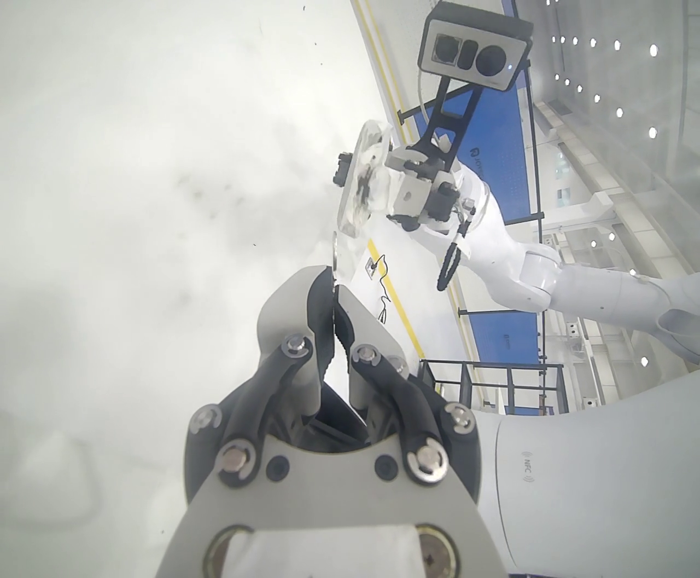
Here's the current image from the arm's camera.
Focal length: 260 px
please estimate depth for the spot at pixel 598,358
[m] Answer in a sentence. The distance between the camera and the spot at pixel 598,358 comes out to 4.51 m.
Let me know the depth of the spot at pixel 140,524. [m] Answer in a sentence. The range from the camera to the spot at pixel 140,524 is 0.14 m.
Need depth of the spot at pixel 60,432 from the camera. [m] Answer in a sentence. The distance between the lens and the spot at pixel 60,432 is 0.12 m.
